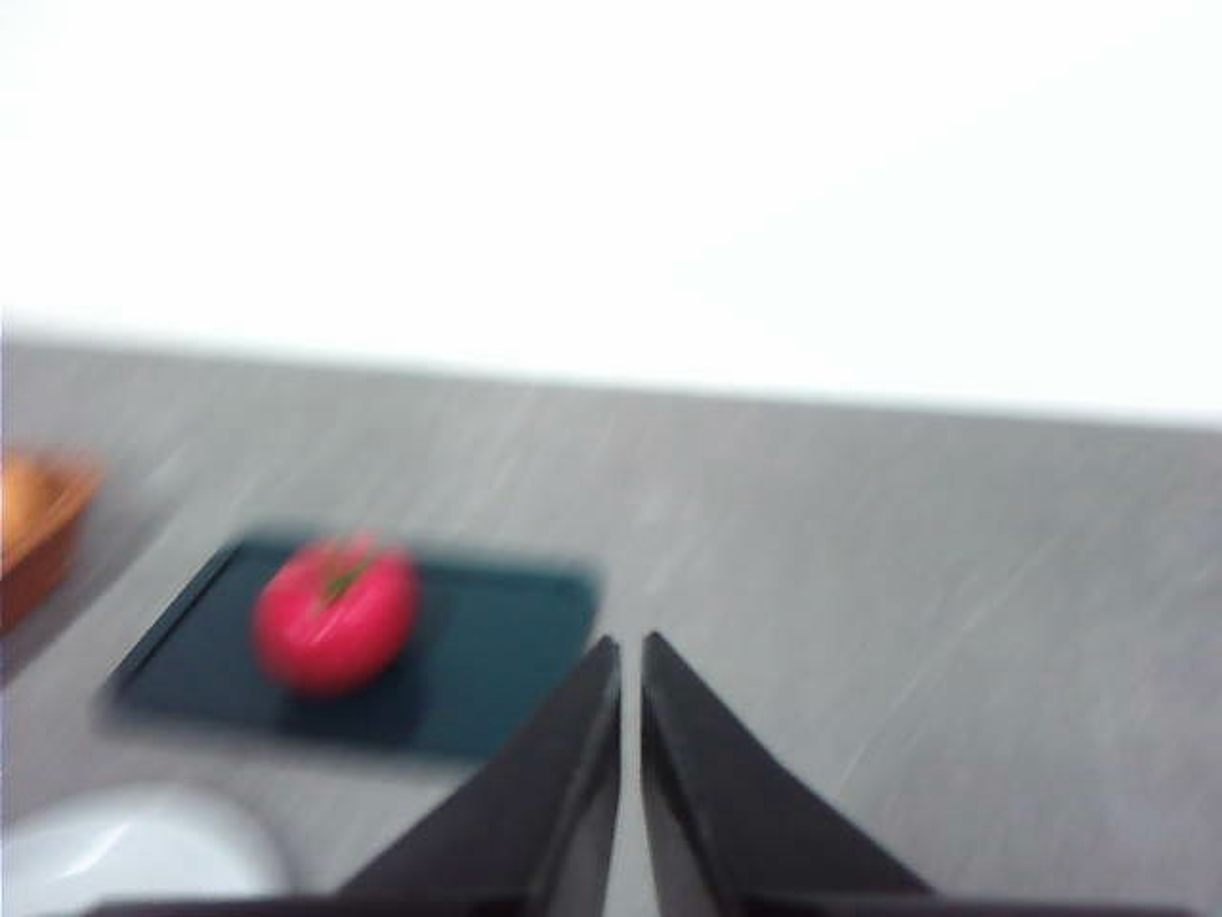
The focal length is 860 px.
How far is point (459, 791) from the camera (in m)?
0.08
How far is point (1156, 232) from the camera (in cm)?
68.1
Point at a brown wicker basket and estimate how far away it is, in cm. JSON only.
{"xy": [35, 558], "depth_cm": 53.5}
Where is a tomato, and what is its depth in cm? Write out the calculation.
Position in the image: (337, 610)
Edge pixels: (337, 541), (337, 694)
Span in the image = 694 − 541 = 153 px
Physical span ≈ 8.6 cm
Distance = focal length × physical span / span in the image = 860 × 8.6 / 153 = 48.3 cm
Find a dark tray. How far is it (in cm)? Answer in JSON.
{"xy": [503, 629], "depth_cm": 54.4}
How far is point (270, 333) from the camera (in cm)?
85.8
